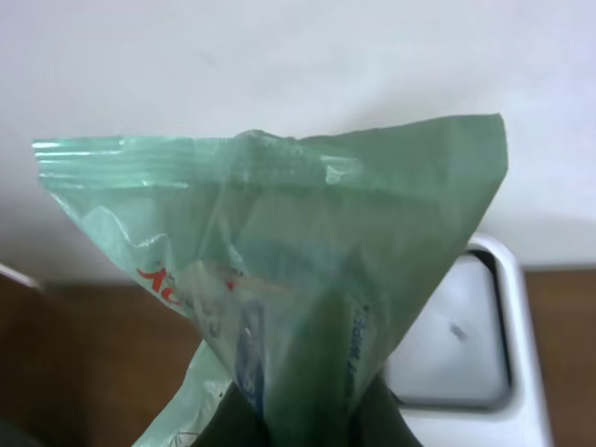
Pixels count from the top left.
distance from camera to pixel 451,289	22.4 cm
nearer to lens (pixel 432,104 / pixel 591,37)	Pixel 591,37
Distance (pixel 591,37, pixel 24,119)	38.0 cm
pixel 265,400 distance from pixel 71,76	27.8 cm
depth at pixel 265,400	6.9 cm
camera depth of pixel 570,404	23.2 cm
range to pixel 24,119	32.7 cm
